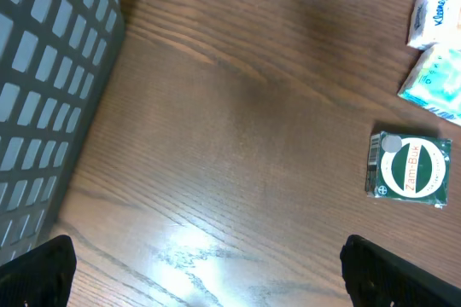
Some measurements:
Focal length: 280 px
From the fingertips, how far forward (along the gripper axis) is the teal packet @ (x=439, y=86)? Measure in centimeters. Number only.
18.5
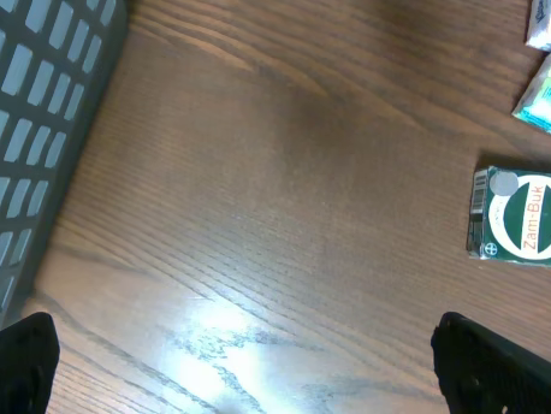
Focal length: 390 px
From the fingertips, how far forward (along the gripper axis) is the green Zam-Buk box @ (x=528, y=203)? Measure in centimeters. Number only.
15.8
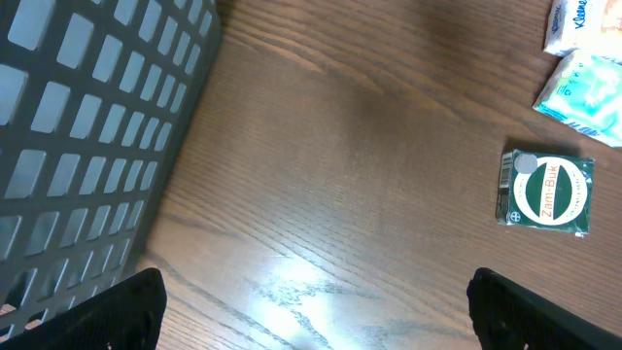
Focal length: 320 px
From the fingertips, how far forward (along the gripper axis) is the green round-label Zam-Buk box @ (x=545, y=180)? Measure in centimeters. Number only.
15.9
